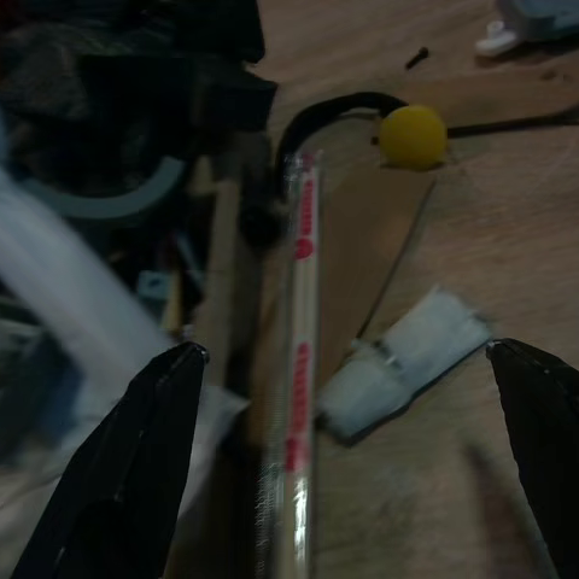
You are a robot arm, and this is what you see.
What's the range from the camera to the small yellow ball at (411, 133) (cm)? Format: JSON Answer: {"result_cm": 23.9}
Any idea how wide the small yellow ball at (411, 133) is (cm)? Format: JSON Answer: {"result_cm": 3.3}
